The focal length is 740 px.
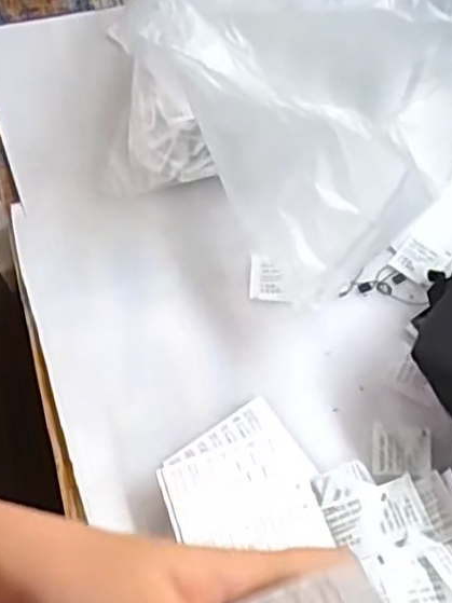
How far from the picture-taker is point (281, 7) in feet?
1.704

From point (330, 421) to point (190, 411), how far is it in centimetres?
11.0

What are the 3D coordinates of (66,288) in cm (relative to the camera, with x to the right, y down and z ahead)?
(-13.7, -1.1, 63.4)

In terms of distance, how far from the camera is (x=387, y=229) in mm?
542

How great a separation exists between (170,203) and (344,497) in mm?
295

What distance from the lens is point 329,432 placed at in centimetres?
56.3

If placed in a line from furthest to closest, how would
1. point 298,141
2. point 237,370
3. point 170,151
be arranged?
point 170,151, point 237,370, point 298,141

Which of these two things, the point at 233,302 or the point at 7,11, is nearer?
the point at 233,302

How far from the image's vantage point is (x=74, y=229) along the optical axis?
0.658m

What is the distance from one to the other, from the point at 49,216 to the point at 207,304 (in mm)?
174

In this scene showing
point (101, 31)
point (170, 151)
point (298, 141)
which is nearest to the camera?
point (298, 141)

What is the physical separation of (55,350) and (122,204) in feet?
0.478

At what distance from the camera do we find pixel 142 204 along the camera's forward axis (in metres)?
0.663

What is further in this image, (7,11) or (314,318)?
(7,11)

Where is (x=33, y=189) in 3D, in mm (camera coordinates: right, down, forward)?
(-181, -106, 692)

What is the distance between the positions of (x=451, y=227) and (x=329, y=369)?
17.5 cm

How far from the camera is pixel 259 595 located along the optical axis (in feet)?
0.845

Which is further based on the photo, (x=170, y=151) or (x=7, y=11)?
(x=7, y=11)

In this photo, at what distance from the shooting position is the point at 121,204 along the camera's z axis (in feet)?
2.191

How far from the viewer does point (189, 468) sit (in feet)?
1.702

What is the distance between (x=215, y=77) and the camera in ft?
1.626

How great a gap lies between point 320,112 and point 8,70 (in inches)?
15.95

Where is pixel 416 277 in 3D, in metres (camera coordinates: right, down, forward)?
(0.162, -0.020, 0.626)
